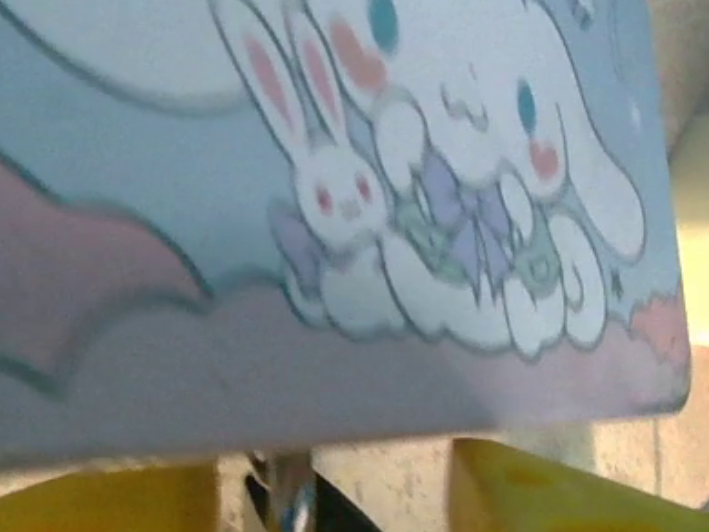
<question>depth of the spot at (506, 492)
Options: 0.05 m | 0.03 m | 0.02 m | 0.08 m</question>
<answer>0.08 m</answer>
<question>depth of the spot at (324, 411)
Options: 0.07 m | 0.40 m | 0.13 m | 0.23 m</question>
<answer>0.07 m</answer>
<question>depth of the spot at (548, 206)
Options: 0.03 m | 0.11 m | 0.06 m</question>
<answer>0.11 m</answer>
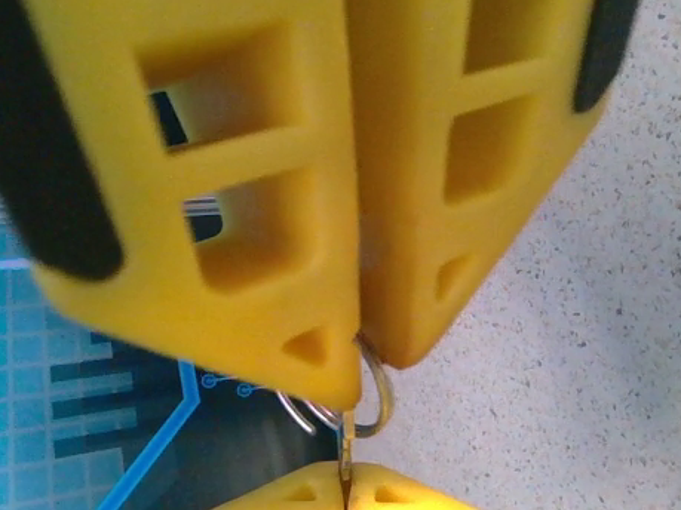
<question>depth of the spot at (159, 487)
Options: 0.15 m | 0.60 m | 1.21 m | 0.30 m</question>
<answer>0.60 m</answer>
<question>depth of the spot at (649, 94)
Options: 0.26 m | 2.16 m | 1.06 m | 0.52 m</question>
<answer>0.26 m</answer>
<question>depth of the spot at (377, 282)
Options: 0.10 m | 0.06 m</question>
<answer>0.06 m</answer>
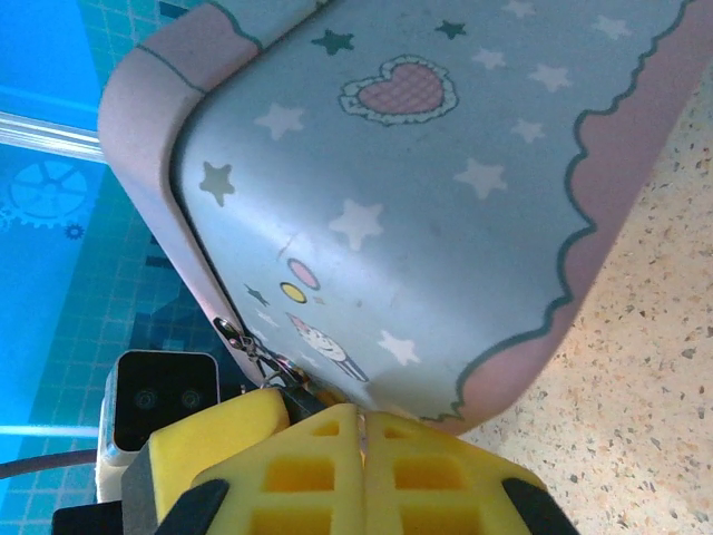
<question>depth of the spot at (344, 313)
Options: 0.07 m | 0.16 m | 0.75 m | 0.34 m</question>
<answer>0.07 m</answer>
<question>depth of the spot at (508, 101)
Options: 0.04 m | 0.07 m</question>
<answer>0.07 m</answer>
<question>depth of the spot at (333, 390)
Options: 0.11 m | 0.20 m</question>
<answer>0.11 m</answer>
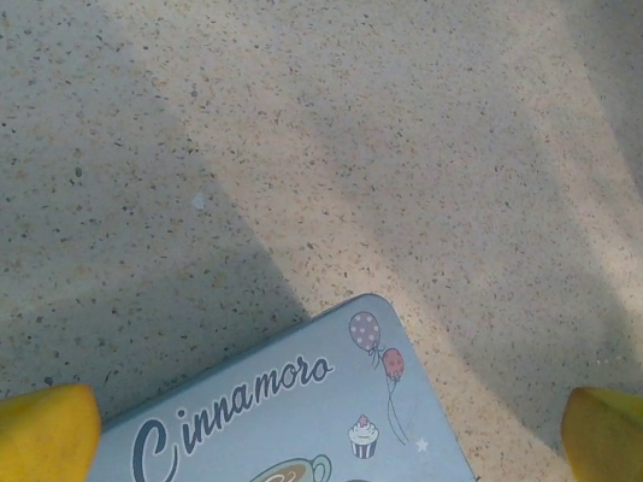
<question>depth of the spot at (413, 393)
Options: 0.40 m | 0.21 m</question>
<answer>0.21 m</answer>
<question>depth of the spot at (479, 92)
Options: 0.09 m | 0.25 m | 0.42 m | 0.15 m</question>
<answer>0.42 m</answer>
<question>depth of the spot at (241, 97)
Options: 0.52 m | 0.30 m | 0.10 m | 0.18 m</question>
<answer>0.30 m</answer>
